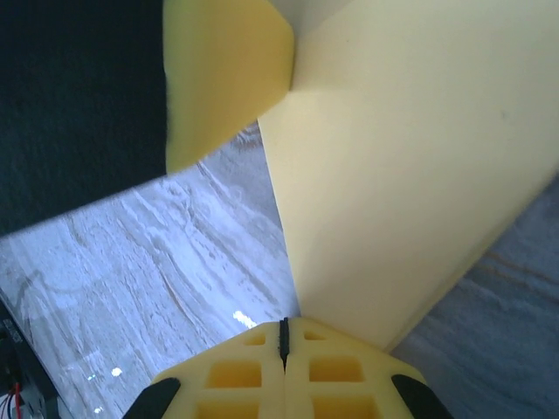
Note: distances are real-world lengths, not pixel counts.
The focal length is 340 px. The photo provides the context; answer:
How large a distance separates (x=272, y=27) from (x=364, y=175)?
3.5 centimetres

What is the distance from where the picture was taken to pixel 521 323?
60 mm

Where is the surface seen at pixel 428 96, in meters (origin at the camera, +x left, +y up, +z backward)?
(-0.027, 0.021, -0.063)

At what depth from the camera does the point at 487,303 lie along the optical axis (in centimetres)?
6.3

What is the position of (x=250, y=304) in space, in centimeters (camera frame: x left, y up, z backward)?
(0.9, -2.9, -10.6)

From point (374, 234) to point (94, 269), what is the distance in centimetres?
16.4

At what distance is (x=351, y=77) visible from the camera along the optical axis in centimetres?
7.1

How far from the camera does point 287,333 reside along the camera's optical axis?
80mm

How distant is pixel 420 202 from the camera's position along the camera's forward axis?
2.64 inches

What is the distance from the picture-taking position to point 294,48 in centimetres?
7.8

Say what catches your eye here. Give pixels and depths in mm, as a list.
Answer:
- paper [410,175]: 67 mm

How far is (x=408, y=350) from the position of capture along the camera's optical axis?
74mm

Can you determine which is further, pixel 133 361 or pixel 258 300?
pixel 133 361

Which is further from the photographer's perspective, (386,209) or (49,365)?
(49,365)

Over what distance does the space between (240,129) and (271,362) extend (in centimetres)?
4.7

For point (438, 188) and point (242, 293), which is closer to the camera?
point (438, 188)

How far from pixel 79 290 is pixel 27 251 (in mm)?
102

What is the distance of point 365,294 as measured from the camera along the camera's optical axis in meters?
0.079
